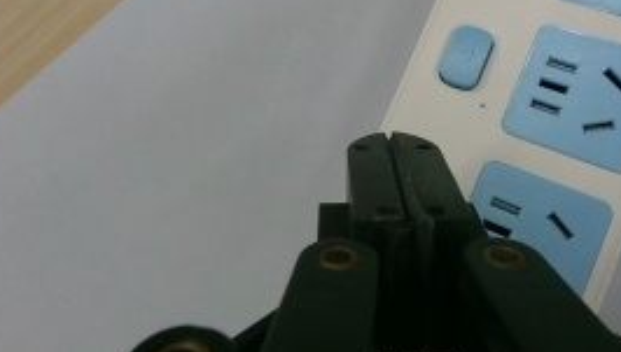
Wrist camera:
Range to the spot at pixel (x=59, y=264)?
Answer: Its depth is about 21 centimeters.
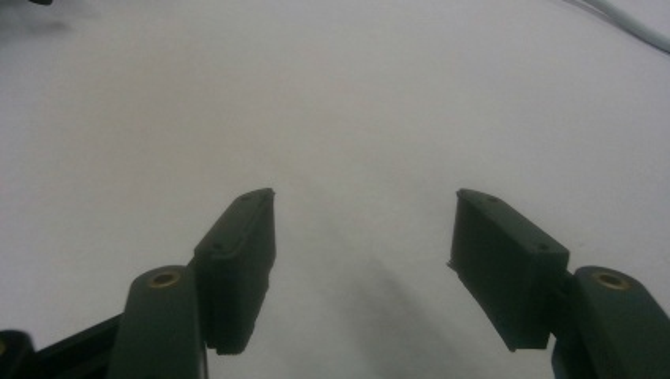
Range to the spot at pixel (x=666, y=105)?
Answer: Its depth is about 20 centimeters.
